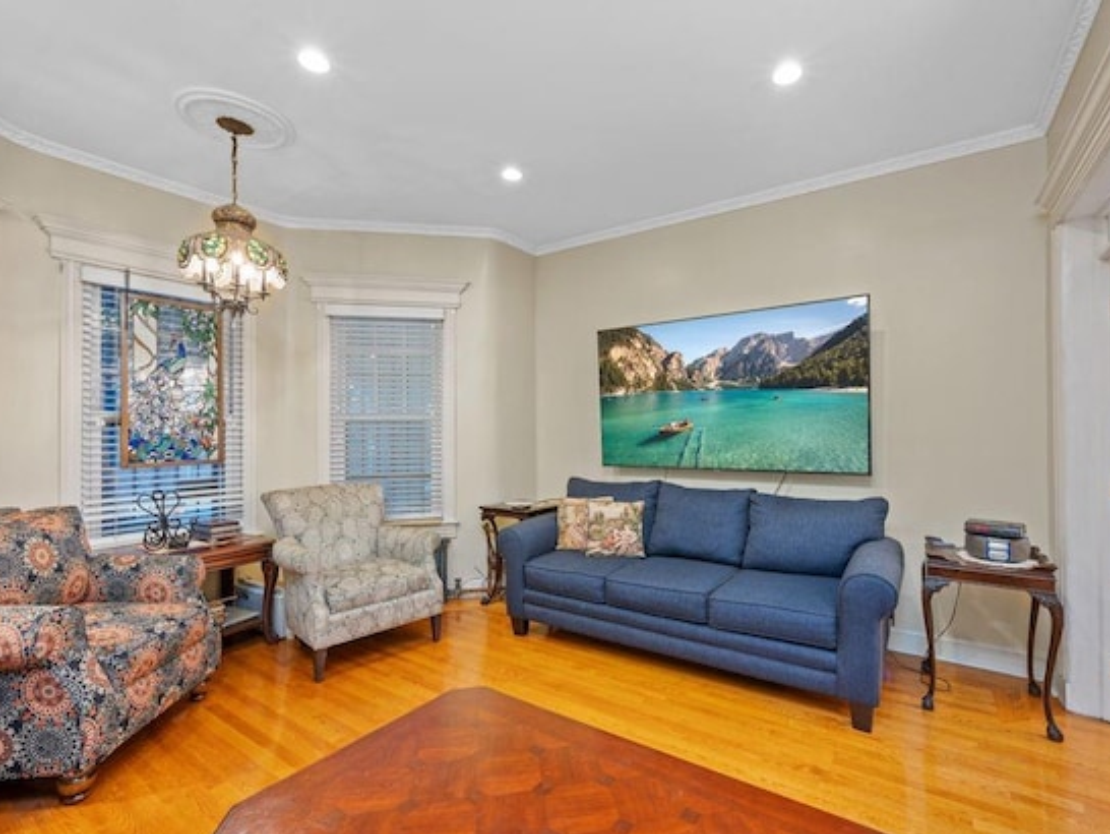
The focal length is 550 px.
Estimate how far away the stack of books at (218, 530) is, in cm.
322.5
